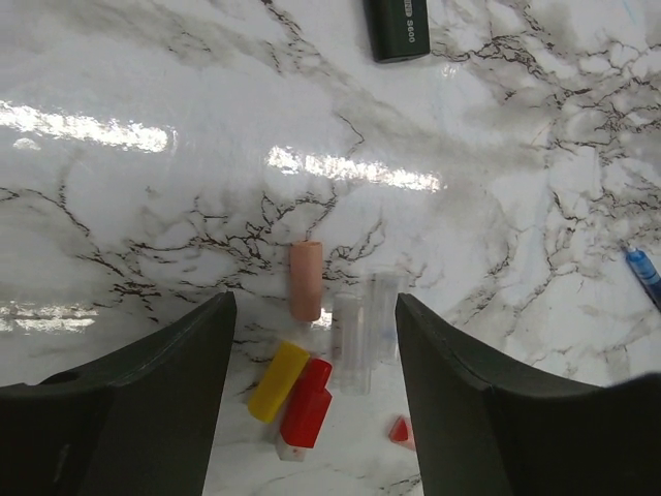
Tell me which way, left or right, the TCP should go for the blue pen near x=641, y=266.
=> Right.
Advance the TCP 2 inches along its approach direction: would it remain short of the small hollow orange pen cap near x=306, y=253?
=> No.
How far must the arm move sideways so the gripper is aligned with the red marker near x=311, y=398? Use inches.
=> 0.1 inches left.
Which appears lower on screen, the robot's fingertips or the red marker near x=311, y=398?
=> The red marker near x=311, y=398.
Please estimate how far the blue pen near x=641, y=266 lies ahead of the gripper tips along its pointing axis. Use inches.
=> About 2.7 inches.
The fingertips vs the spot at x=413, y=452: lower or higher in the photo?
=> Higher.
